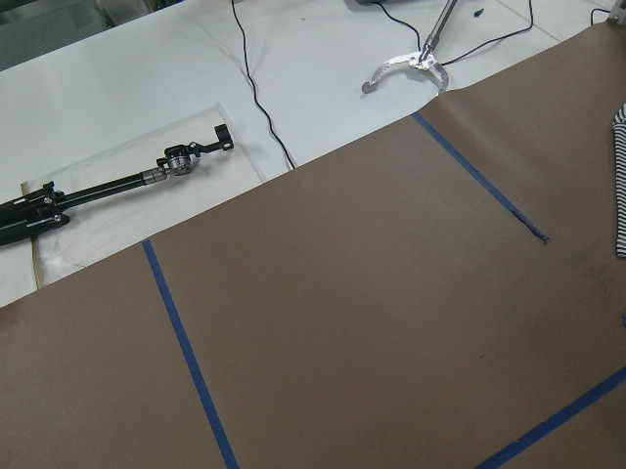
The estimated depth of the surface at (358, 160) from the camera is 0.606 m.
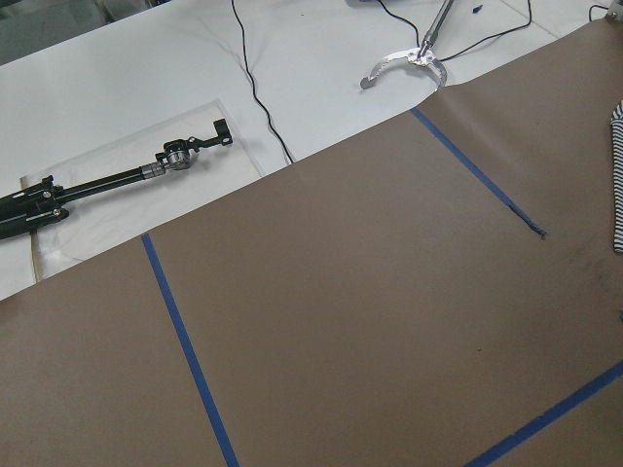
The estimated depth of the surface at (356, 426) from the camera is 0.426 m.
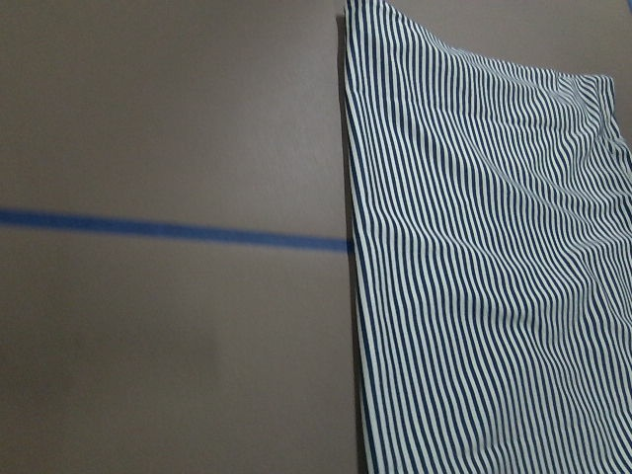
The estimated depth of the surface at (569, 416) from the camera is 0.325 m.
